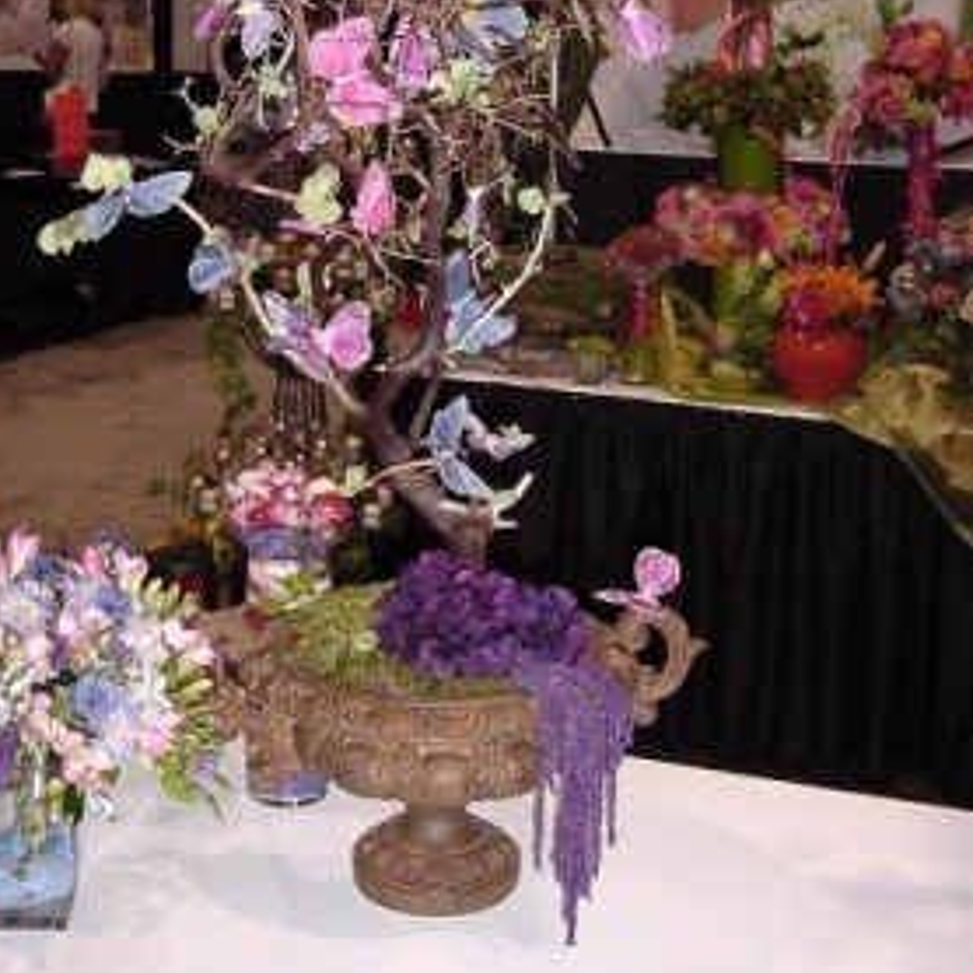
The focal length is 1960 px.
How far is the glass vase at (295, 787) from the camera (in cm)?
181.6
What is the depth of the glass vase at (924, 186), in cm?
343.6
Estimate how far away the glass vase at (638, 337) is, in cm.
347.9
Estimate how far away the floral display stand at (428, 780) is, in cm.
149.0
